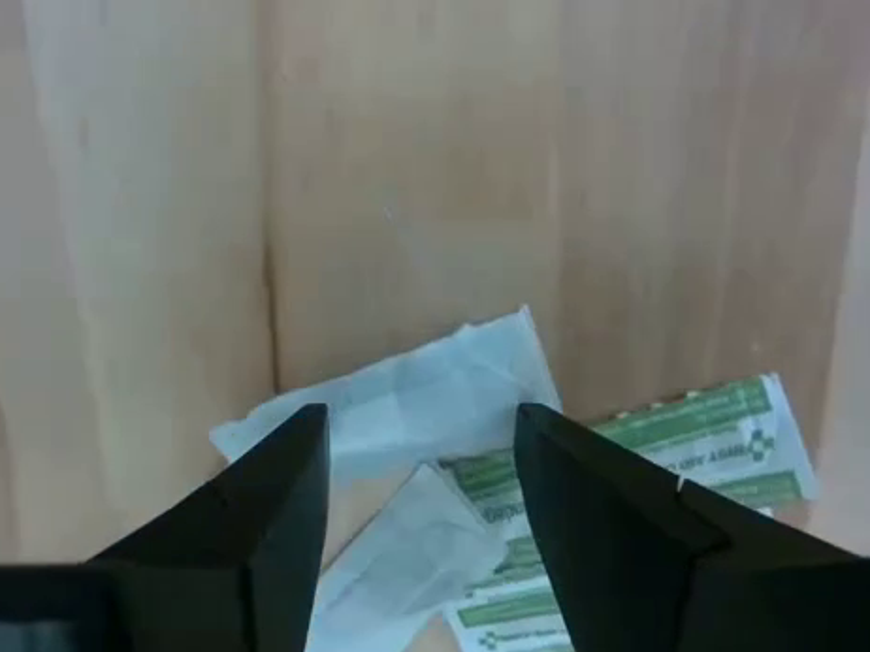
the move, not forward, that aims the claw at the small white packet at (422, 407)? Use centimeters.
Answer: Jog 0.3 centimetres to the left and 0.5 centimetres up.
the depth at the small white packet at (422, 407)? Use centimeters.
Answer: Looks like 11.0 centimetres.
